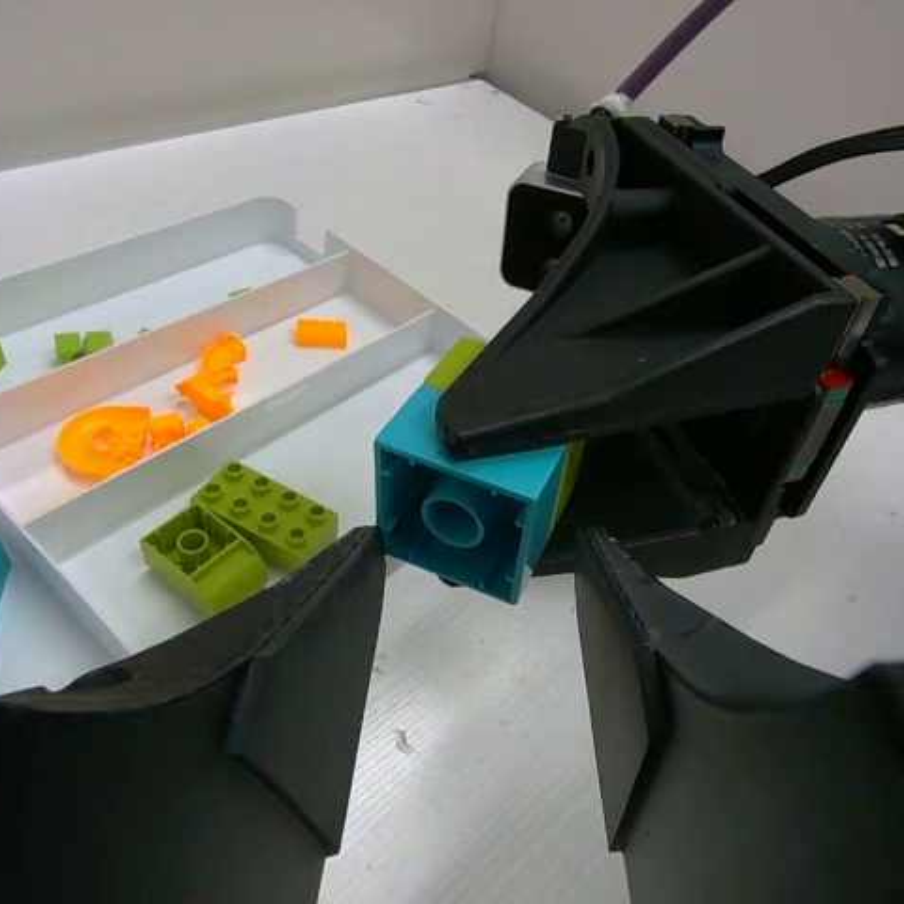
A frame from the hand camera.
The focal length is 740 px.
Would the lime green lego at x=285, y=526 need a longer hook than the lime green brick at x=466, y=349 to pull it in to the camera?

yes

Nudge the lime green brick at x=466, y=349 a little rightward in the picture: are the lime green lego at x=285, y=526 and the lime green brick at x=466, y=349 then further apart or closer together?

further apart

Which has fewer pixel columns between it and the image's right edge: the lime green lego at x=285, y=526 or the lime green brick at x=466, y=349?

the lime green brick

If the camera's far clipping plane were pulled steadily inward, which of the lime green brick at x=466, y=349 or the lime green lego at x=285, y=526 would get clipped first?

the lime green lego

